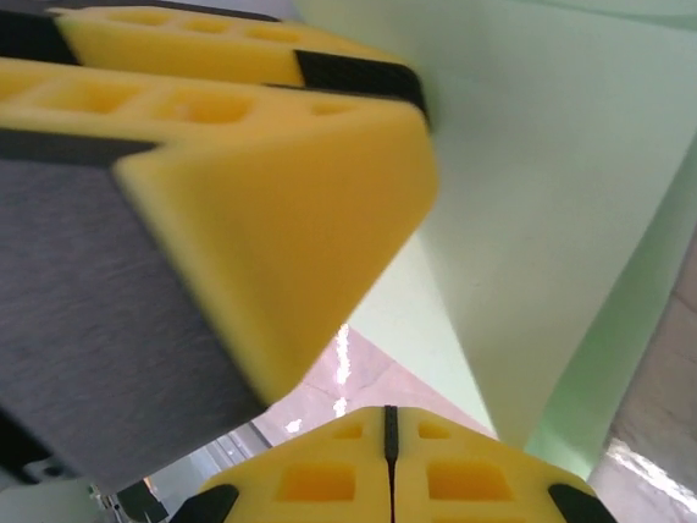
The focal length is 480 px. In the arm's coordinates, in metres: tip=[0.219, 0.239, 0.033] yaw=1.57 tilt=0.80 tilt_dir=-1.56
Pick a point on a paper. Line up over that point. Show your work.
Paper: at (568, 113)
Going straight down, the gripper lands at: (474, 369)
Error right in the picture ≈ 0.014 m
Error up in the picture ≈ 0.058 m
Picture right, in the arm's axes = (cos(yaw), sin(yaw)) = (cos(1.57), sin(1.57)) = (0.001, 1.000)
Picture up, in the arm's axes = (-sin(yaw), cos(yaw)) = (-1.000, 0.001)
Move = error right · picture right + error up · picture up = 0.014 · (0.001, 1.000) + 0.058 · (-1.000, 0.001) = (-0.058, 0.014) m
Target = tip + move = (0.219, 0.239) + (-0.058, 0.014) = (0.161, 0.253) m
Length of the move = √((-0.058)² + 0.014²) = 0.060 m
Lined up already (within 0.02 m)? 0.060 ≥ 0.02, so no
